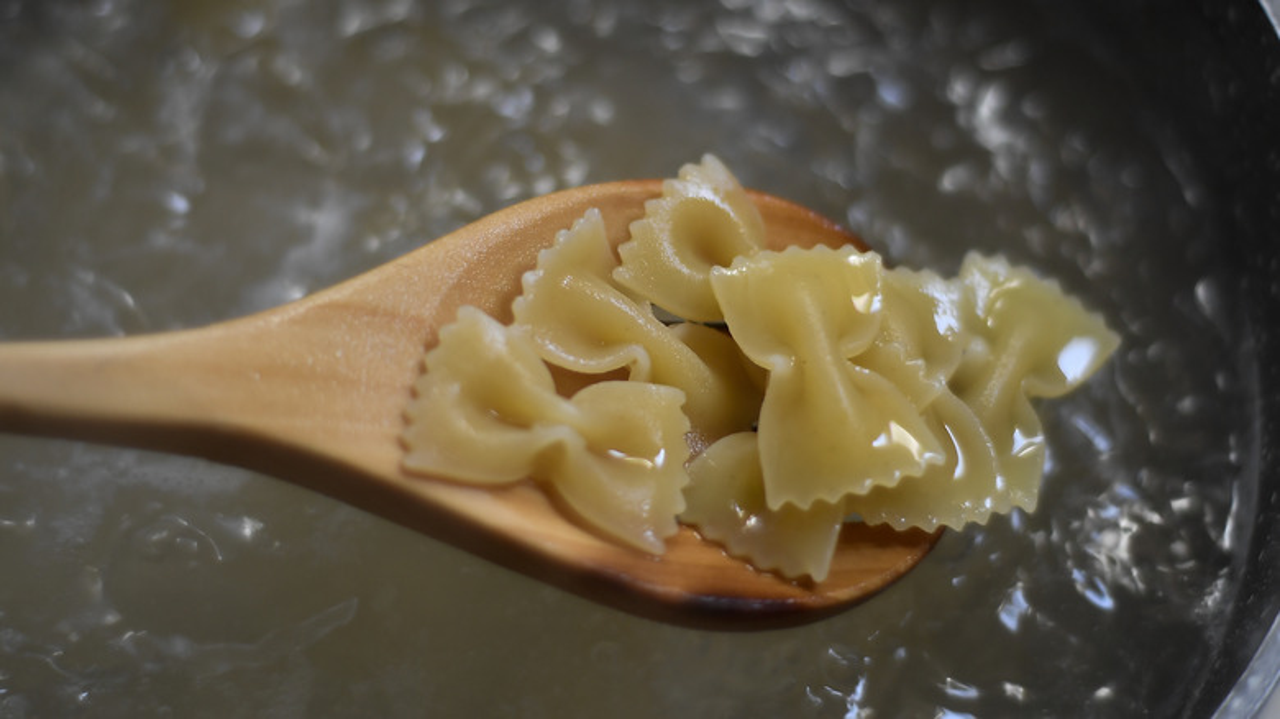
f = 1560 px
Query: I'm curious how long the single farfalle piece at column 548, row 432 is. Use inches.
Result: 1.6 inches
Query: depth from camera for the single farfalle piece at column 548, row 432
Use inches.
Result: 8.5 inches
